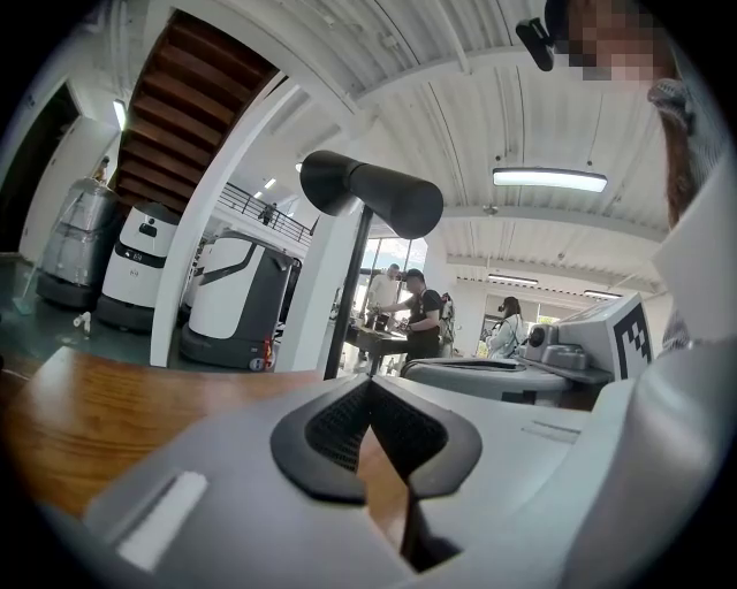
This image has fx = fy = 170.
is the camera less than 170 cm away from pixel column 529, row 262 no
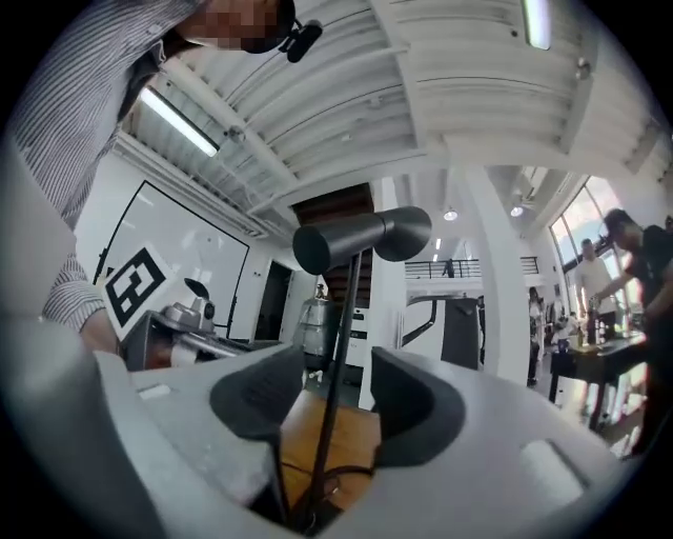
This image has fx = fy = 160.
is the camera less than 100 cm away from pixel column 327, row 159 no
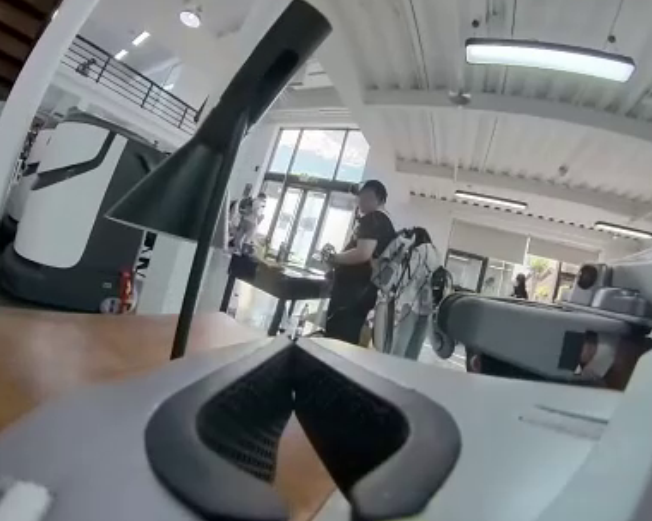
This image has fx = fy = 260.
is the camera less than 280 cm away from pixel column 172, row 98 no
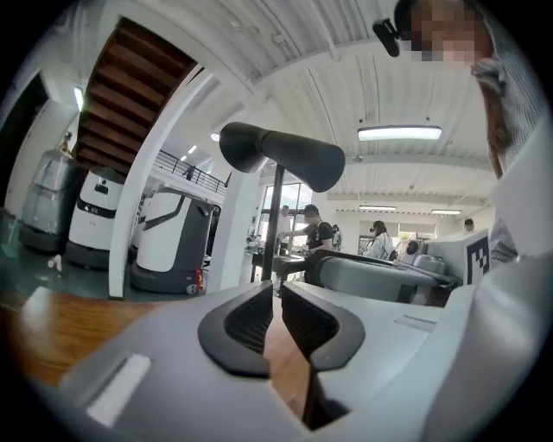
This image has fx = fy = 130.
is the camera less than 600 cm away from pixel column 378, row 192 yes
